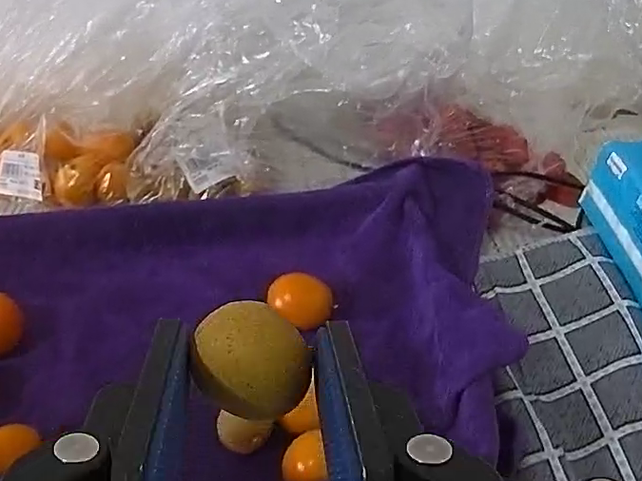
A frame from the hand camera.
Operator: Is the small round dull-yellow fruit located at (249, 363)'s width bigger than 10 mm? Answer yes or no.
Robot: yes
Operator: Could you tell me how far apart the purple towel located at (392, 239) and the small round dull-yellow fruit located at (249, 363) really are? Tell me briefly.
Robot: Roughly 260 mm in a straight line.
